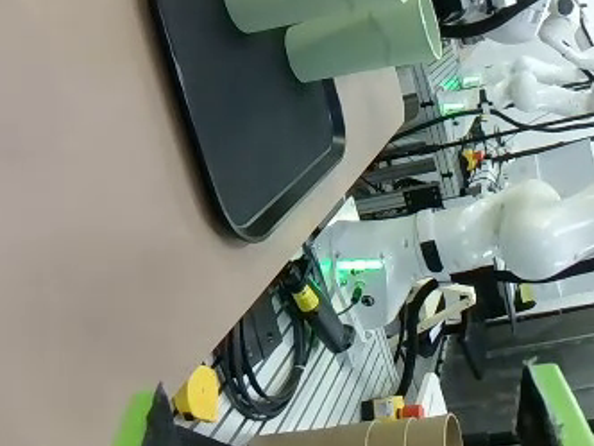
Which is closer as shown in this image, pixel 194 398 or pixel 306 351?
pixel 194 398

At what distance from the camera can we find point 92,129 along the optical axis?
383 millimetres

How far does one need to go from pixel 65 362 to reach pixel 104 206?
0.328 ft

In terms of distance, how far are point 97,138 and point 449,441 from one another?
50.2 cm

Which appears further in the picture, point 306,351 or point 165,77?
point 306,351

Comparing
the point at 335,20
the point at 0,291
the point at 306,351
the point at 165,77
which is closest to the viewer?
the point at 0,291

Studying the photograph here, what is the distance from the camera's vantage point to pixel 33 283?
31.8 centimetres

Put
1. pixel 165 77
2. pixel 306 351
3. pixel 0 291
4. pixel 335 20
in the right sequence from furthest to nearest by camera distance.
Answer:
1. pixel 306 351
2. pixel 335 20
3. pixel 165 77
4. pixel 0 291

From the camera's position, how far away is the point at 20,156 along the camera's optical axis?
0.32 m

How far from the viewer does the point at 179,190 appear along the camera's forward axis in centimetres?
46.8

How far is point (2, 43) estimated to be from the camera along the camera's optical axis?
318mm

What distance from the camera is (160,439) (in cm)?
12.6

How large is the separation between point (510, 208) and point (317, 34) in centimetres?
43.9

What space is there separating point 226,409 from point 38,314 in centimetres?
45.1

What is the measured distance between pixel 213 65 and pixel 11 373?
1.066 feet

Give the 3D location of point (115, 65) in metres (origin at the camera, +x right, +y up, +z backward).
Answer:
(-0.122, 0.102, -0.412)

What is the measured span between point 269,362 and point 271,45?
0.42 m

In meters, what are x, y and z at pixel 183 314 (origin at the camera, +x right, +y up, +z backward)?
(-0.079, -0.063, -0.443)

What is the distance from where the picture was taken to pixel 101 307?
365 mm

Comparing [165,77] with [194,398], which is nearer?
[165,77]

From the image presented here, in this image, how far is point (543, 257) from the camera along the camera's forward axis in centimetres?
90.1

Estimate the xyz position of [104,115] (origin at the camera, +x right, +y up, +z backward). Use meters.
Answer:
(-0.122, 0.066, -0.396)

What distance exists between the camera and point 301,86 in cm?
72.1
